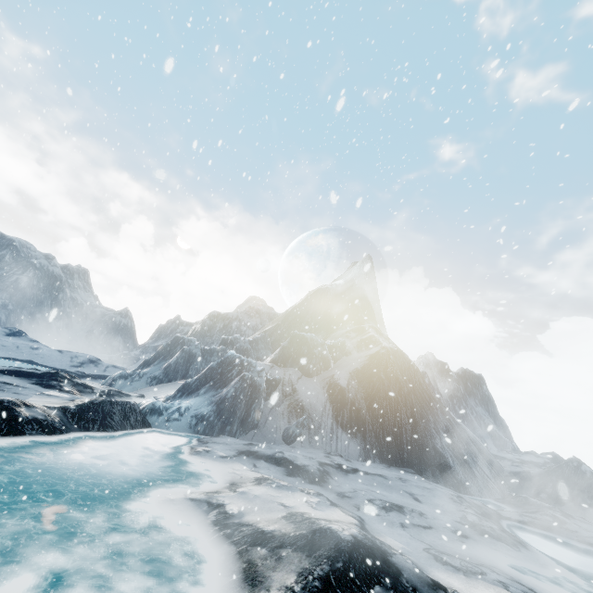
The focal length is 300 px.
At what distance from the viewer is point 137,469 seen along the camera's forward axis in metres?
11.1

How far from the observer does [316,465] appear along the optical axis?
49.6ft

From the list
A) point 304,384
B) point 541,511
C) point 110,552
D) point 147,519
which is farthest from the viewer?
point 304,384

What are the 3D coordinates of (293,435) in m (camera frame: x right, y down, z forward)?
(-0.23, 9.84, 20.92)

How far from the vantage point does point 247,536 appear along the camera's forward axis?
274 inches

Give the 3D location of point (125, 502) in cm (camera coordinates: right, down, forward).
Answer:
(-459, 554, 796)

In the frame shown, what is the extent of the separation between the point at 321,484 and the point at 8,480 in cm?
1081

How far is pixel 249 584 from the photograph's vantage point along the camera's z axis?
17.9 feet

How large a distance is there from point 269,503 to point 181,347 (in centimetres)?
2993

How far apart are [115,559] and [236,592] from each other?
250 centimetres

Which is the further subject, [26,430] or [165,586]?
[26,430]

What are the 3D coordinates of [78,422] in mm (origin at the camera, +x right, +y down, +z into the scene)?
(-9935, 5716, 13500)

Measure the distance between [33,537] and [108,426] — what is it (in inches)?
376

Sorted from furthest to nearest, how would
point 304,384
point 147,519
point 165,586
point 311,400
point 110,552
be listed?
1. point 304,384
2. point 311,400
3. point 147,519
4. point 110,552
5. point 165,586

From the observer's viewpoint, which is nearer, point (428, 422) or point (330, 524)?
point (330, 524)

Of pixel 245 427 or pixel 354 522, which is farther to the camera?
pixel 245 427

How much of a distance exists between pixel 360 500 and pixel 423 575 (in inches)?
220

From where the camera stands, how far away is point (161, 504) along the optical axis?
8.06m

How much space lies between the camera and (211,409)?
808 inches

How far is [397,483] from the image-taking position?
16391mm

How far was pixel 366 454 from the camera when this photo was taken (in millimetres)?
21172

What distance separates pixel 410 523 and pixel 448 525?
2.05 metres

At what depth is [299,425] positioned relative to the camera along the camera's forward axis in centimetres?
2184
